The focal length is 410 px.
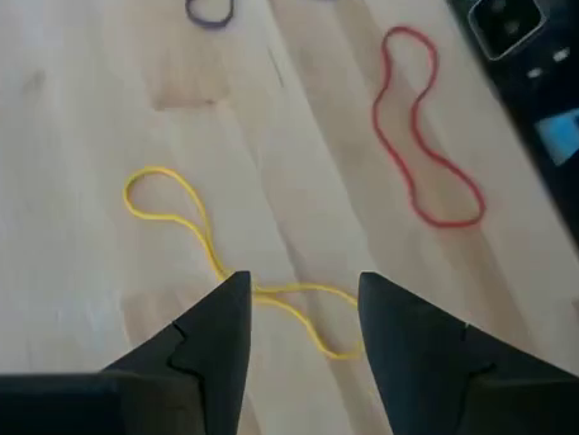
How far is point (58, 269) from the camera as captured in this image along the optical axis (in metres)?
0.185

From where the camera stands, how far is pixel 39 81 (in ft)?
0.680

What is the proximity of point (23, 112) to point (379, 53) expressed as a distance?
216 mm

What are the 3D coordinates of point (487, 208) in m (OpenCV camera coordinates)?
(0.124, -0.006, 0.263)

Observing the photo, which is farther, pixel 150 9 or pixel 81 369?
pixel 150 9

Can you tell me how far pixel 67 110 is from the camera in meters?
0.207

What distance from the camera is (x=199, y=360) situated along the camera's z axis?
6.1 cm

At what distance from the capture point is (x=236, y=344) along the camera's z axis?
8.0cm

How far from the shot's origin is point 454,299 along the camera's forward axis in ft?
0.782

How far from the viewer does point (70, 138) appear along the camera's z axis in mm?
203

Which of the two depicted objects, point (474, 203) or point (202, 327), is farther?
point (474, 203)

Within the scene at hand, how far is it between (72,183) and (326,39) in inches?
6.99

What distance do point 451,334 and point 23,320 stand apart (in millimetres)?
181

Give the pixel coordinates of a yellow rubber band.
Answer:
(210, 250)

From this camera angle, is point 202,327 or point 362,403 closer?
point 202,327

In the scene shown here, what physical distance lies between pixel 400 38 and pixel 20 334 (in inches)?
11.16

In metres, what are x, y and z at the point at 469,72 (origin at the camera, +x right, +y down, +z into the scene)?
(0.126, -0.101, 0.293)

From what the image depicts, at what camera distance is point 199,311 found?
0.079 m
